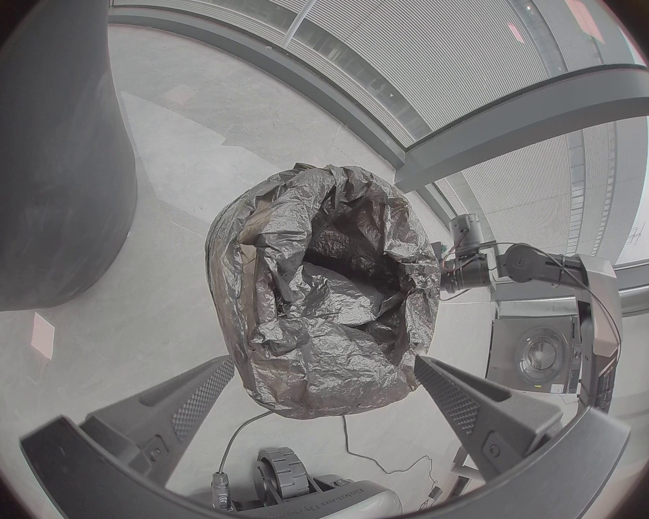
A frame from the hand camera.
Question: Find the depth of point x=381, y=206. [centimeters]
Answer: Looks like 19.9 cm.

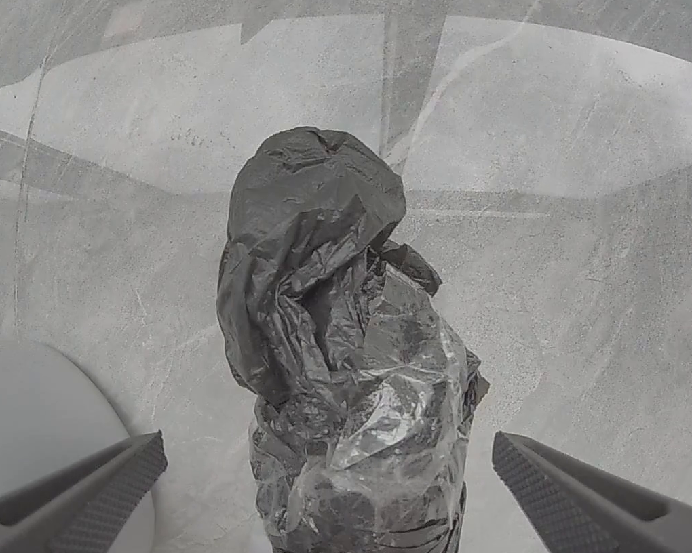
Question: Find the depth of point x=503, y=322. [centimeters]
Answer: Looks like 15.9 cm.

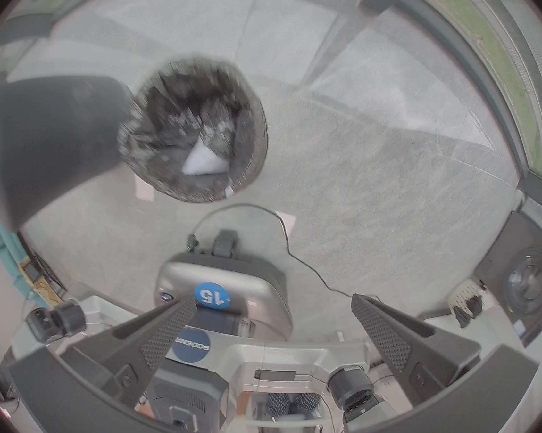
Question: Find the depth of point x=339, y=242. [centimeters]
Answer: Looks like 62.2 cm.

